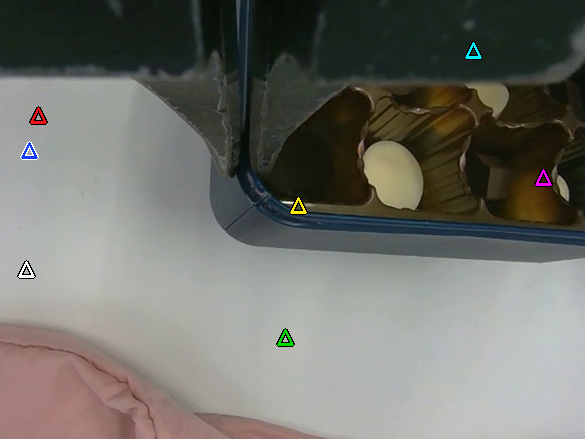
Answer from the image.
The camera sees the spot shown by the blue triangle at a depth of 25.4 centimetres.
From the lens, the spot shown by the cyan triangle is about 3.4 centimetres away.
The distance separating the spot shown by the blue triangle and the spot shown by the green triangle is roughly 19.6 centimetres.
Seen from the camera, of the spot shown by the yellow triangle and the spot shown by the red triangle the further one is the spot shown by the red triangle.
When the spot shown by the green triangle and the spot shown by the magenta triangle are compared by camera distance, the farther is the spot shown by the green triangle.
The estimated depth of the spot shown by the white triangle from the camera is 26.9 centimetres.
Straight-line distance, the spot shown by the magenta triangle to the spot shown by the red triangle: 25.3 centimetres.
